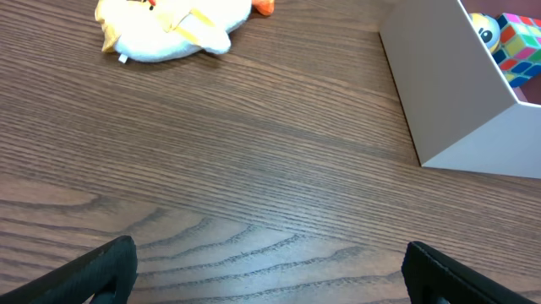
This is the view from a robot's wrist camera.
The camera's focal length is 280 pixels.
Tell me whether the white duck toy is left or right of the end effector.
left
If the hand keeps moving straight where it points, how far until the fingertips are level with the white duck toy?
6.4 inches
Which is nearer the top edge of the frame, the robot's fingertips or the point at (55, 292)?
the robot's fingertips
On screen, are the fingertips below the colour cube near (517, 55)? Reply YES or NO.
YES
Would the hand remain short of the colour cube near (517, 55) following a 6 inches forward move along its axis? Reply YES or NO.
YES
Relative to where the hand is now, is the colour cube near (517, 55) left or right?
right
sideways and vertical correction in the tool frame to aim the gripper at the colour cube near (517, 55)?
right: 10.7 inches / up: 1.5 inches
